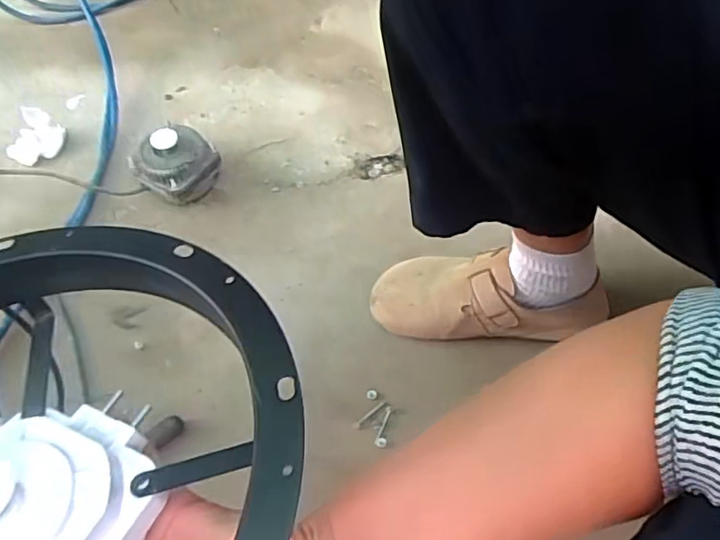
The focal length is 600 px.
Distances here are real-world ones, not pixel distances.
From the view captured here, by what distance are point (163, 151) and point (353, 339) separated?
30.6 cm

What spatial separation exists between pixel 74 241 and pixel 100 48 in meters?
0.681

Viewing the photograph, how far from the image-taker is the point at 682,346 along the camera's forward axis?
0.842ft

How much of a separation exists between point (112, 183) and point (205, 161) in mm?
130

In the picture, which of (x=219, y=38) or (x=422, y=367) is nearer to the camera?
(x=422, y=367)

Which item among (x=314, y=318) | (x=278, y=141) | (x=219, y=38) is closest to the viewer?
(x=314, y=318)

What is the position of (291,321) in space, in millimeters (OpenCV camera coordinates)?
(-74, 56, 656)

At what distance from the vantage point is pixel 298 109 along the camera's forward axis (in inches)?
32.50

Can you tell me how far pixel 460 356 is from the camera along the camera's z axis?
0.612m

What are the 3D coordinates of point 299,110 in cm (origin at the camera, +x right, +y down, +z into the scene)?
(-8.2, -21.9, 82.5)

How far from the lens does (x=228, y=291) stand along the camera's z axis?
0.257m

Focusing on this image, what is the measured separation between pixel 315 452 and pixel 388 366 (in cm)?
11.4

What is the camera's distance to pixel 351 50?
856 mm

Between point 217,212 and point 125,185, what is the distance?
12.1cm

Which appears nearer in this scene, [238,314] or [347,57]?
[238,314]

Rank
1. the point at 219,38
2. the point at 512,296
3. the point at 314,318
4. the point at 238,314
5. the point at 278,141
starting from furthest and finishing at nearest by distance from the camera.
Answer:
the point at 219,38, the point at 278,141, the point at 314,318, the point at 512,296, the point at 238,314

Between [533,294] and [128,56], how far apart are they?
66.2 cm

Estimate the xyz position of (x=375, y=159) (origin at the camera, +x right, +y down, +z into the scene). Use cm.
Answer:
(2.1, -14.5, 78.2)

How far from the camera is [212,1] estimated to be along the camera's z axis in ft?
3.053

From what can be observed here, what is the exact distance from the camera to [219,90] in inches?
33.14

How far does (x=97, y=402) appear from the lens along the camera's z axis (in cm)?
61.2

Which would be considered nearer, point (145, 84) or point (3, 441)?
point (3, 441)

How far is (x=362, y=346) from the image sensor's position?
24.89 inches
